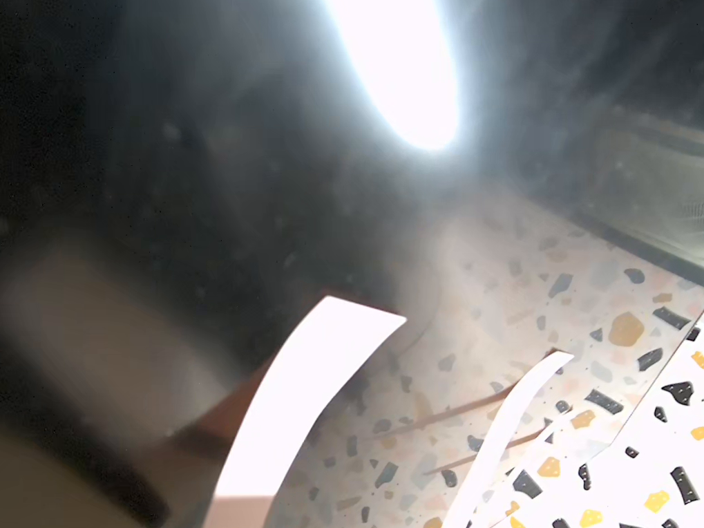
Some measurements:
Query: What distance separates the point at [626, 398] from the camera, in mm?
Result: roughly 245 millimeters
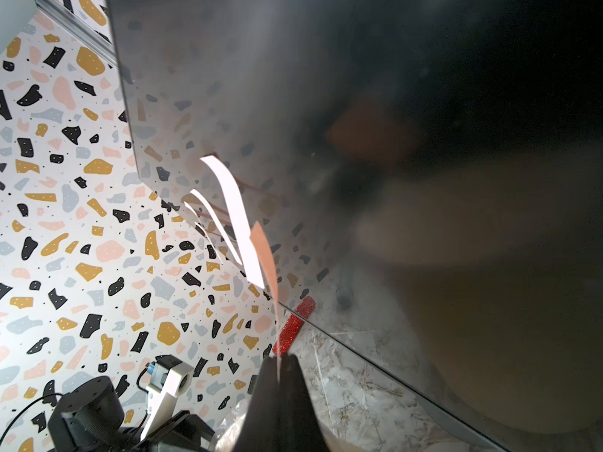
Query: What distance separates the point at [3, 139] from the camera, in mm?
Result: roughly 526 millimeters
